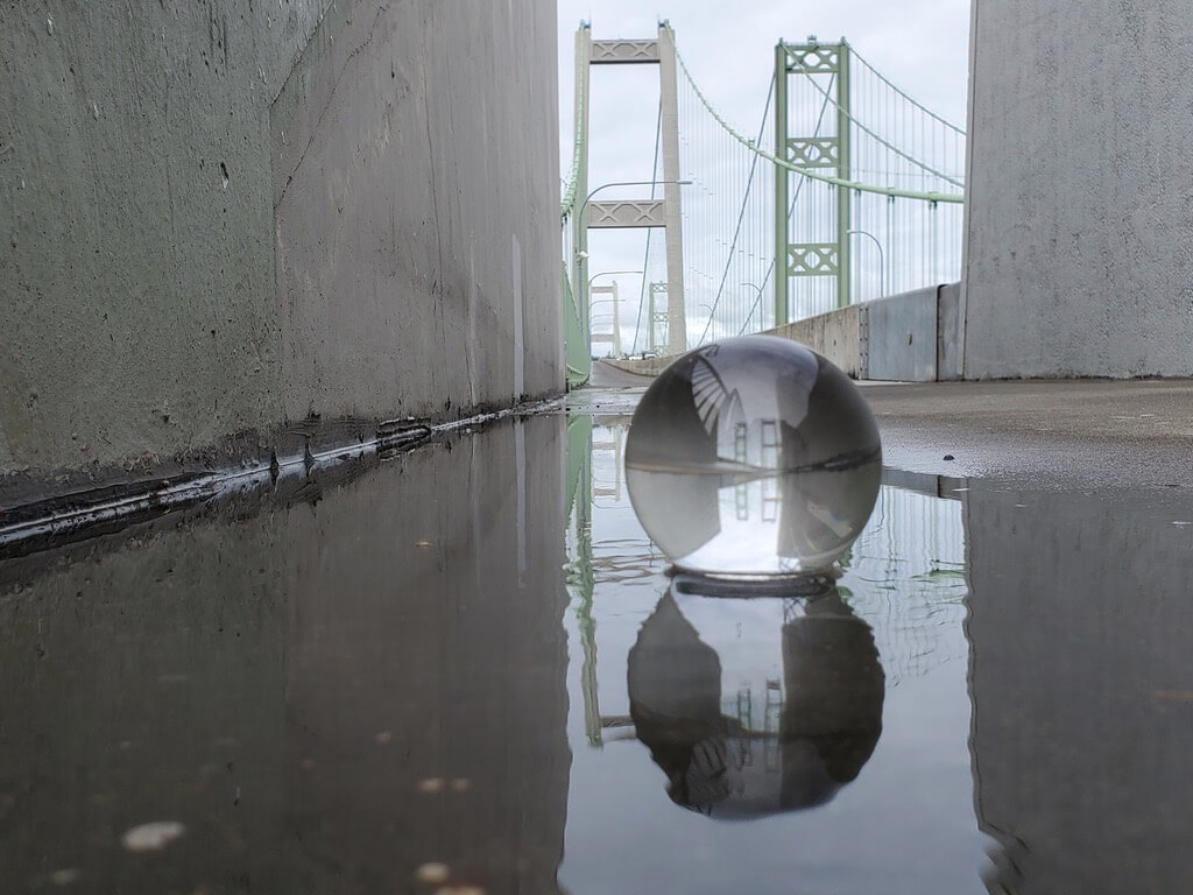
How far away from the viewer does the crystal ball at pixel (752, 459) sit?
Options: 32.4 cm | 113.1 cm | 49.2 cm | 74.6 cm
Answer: 49.2 cm
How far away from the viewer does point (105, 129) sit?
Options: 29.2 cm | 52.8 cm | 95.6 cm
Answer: 52.8 cm
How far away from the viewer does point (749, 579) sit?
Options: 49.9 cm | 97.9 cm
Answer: 49.9 cm
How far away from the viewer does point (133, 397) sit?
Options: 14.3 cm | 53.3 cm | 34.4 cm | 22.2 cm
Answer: 53.3 cm
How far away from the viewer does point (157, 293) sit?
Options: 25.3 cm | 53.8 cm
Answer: 53.8 cm
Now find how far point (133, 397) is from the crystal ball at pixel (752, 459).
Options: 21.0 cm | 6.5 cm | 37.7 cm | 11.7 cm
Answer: 21.0 cm
